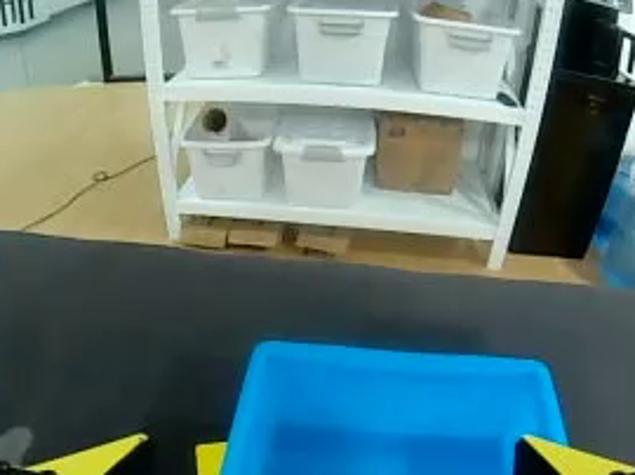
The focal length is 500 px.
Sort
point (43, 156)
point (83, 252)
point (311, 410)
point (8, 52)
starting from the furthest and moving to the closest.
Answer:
point (8, 52)
point (43, 156)
point (83, 252)
point (311, 410)

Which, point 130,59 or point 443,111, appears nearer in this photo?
point 443,111

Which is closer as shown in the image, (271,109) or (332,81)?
(332,81)

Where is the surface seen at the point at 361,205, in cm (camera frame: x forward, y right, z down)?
(162.4, 14.1, -10.4)

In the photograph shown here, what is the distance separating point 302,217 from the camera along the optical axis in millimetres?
1622

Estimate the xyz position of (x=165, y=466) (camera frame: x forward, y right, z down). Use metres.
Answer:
(0.280, -0.098, 0.143)

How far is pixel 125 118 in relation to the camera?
265.9 centimetres

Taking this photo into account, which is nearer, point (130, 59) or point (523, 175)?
point (523, 175)

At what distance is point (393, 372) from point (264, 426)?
0.261 ft

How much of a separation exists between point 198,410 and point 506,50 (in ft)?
4.179

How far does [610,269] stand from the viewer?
1.547 m

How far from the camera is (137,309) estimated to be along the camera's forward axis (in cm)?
39.8

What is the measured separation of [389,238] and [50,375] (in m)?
1.490

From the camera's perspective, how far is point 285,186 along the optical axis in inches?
65.45

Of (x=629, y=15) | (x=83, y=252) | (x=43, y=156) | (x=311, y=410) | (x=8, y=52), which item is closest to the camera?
(x=311, y=410)

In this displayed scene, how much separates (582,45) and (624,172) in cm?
46.6

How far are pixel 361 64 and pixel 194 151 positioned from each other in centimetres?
59.4

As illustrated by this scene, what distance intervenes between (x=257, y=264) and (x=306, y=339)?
0.102 metres

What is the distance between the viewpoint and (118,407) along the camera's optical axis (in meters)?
0.316

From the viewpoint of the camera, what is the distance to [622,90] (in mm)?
1292

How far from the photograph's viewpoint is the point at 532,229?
5.379 ft

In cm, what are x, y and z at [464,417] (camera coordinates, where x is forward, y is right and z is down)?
(28.2, 9.0, 11.0)

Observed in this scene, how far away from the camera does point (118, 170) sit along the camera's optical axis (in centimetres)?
216.1
